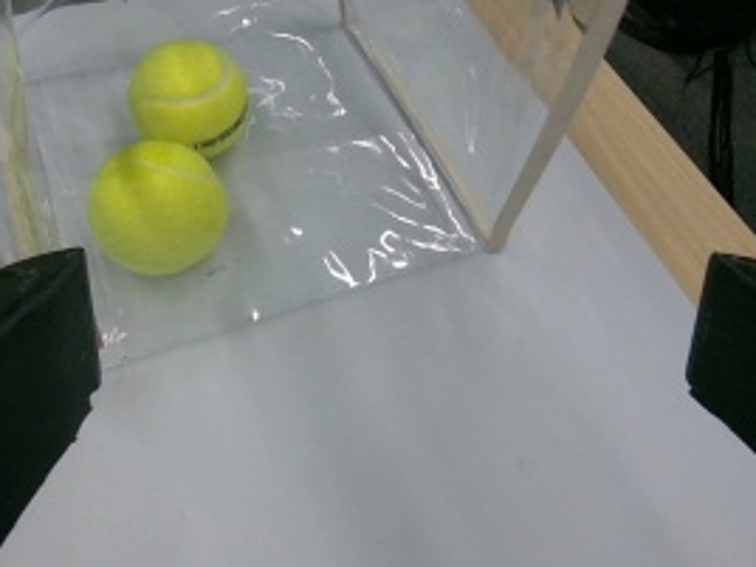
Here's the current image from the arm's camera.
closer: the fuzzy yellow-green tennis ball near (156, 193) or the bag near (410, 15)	the fuzzy yellow-green tennis ball
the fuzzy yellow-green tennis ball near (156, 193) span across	6 centimeters
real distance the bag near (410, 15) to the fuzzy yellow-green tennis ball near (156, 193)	26 centimeters
